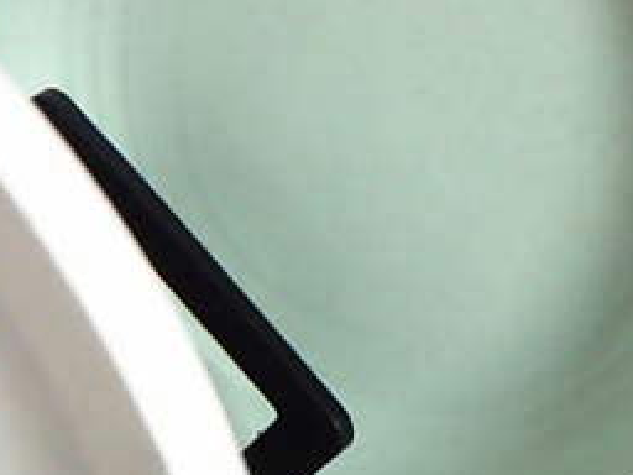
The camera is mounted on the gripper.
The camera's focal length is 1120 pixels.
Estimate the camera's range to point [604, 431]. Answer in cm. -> Around 24.0 centimetres
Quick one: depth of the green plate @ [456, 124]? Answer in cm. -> Around 25.1 centimetres
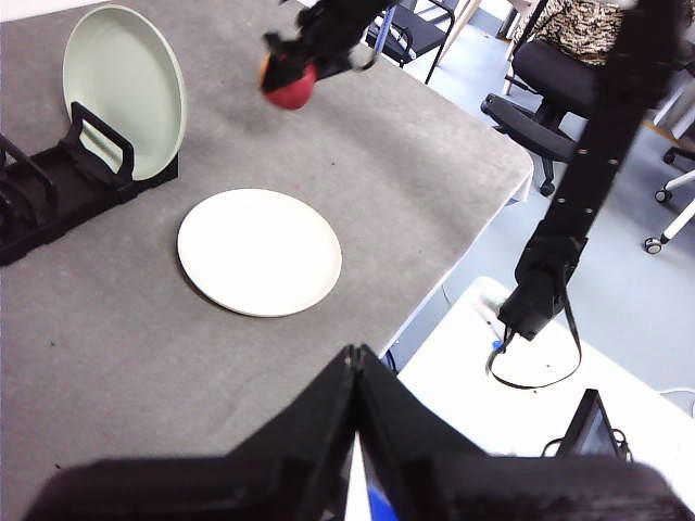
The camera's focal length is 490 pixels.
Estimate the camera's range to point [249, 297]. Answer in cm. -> Around 57.8 centimetres
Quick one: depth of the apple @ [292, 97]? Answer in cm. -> Around 65.0 centimetres
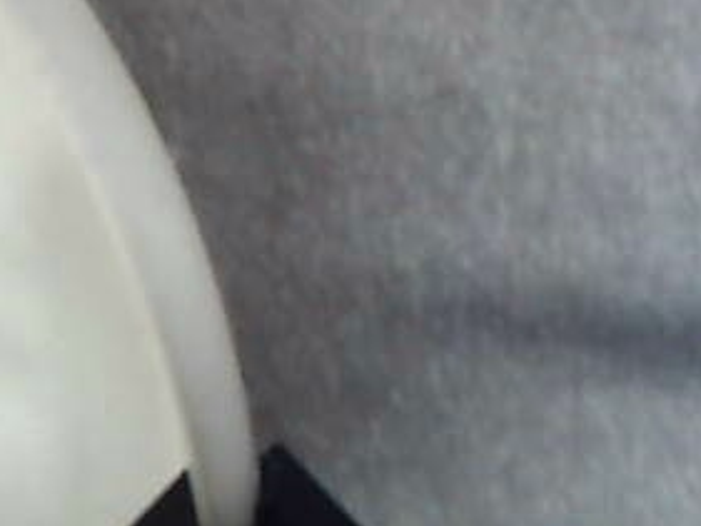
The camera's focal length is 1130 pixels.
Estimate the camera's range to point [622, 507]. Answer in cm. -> Around 17.5 centimetres
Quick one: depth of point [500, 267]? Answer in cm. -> Around 17.5 centimetres
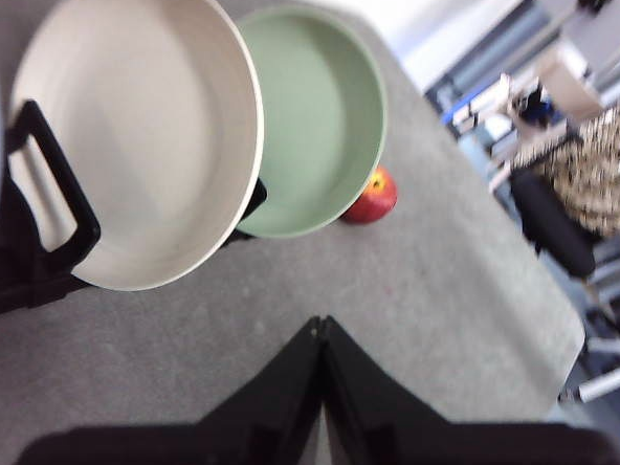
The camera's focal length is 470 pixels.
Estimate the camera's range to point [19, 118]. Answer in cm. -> Around 32.0 centimetres
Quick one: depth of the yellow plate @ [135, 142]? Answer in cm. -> Around 33.8 centimetres
